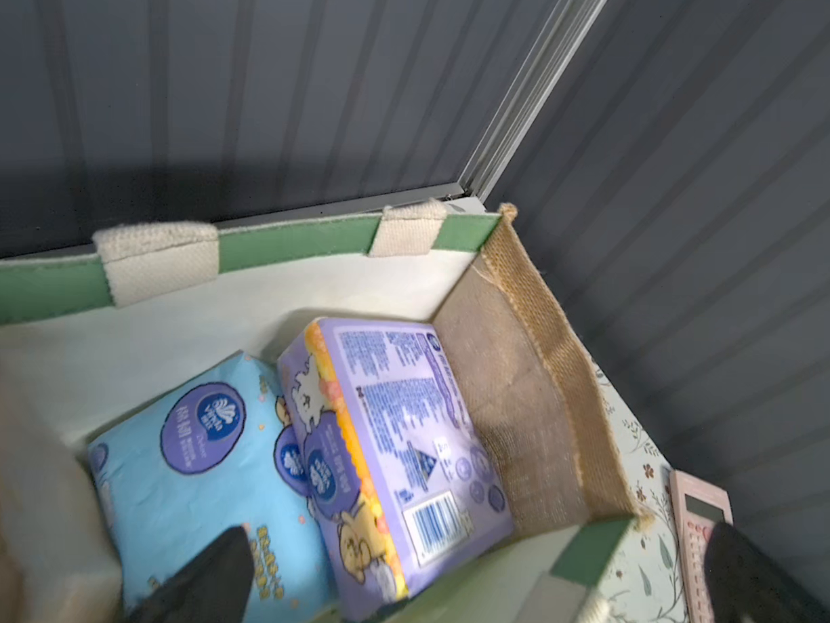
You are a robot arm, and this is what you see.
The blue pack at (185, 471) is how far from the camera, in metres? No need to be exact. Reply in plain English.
Measured from the camera, the blue pack at (185, 471) is 0.23 m away.
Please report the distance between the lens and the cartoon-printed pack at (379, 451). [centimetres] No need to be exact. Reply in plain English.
Measured from the camera, the cartoon-printed pack at (379, 451) is 22 cm away.
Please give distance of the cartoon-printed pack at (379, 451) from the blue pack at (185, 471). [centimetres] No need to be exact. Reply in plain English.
distance from the cartoon-printed pack at (379, 451) to the blue pack at (185, 471) is roughly 10 cm
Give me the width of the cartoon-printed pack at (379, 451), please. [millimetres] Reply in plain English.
The span of the cartoon-printed pack at (379, 451) from edge to edge is 103 mm.
